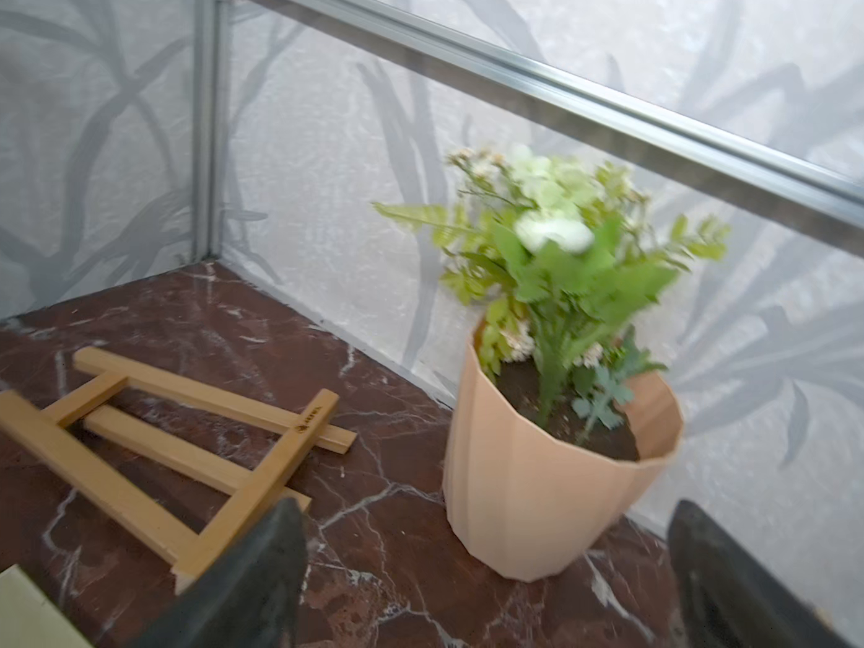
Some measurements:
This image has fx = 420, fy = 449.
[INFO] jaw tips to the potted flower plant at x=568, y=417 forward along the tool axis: 234 millimeters
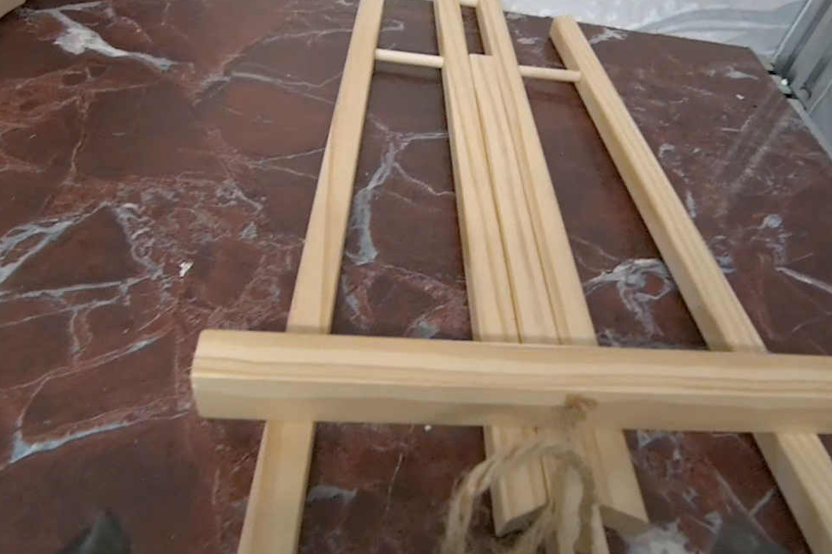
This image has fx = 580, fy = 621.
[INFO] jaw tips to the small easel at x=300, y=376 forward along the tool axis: 64 millimeters
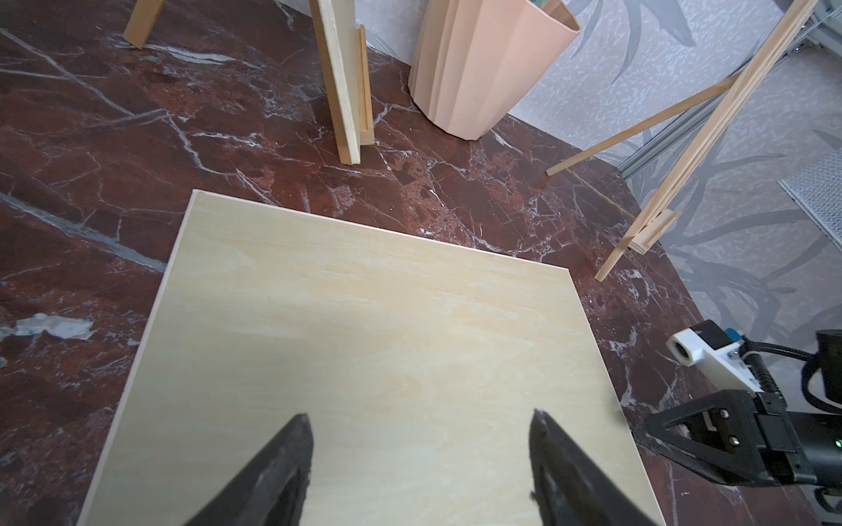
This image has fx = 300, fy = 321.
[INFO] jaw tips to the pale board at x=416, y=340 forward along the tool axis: 145 millimeters
